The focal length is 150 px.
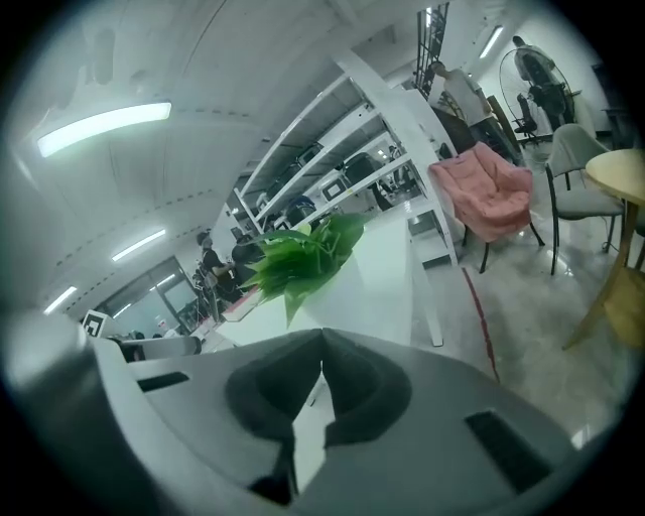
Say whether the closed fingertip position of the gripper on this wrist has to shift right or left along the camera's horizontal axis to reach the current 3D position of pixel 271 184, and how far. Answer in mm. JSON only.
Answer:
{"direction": "left", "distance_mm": 590}

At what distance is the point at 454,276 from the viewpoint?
99.3 cm

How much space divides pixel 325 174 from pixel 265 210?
2.847ft

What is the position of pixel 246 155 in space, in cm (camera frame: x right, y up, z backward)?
(-137.8, 184.3, -235.6)

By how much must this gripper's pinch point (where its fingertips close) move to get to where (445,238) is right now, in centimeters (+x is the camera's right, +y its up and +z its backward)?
(100.8, 18.7, -90.6)

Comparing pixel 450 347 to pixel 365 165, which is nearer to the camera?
pixel 450 347

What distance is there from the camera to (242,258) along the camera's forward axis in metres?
1.282

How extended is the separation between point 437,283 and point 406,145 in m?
1.087

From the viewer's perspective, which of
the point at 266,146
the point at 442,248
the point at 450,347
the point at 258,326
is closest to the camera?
the point at 258,326

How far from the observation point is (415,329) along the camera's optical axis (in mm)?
856

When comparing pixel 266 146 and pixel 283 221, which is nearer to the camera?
pixel 283 221

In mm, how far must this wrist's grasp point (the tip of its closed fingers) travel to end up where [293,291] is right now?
45

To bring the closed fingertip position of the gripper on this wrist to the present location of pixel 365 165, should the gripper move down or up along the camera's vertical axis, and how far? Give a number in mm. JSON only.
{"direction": "up", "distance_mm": 812}

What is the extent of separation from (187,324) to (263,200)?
4.028m

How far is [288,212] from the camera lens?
1.799 m

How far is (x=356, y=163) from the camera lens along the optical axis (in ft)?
3.872

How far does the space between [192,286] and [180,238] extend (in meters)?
1.433

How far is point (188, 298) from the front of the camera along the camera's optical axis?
10.933 feet

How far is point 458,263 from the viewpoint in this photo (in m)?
1.066

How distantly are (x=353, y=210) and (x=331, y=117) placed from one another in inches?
73.33

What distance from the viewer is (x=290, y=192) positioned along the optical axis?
170.5 centimetres

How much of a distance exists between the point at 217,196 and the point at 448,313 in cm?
430.3

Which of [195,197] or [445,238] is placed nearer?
[445,238]

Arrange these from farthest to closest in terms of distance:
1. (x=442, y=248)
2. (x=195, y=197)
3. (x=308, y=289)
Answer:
(x=195, y=197)
(x=442, y=248)
(x=308, y=289)

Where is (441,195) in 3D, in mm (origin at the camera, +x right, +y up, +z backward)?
(1109, 552, -1123)

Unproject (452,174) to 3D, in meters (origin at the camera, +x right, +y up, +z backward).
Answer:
(1.126, 0.690, -0.973)

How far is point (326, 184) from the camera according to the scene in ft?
4.609
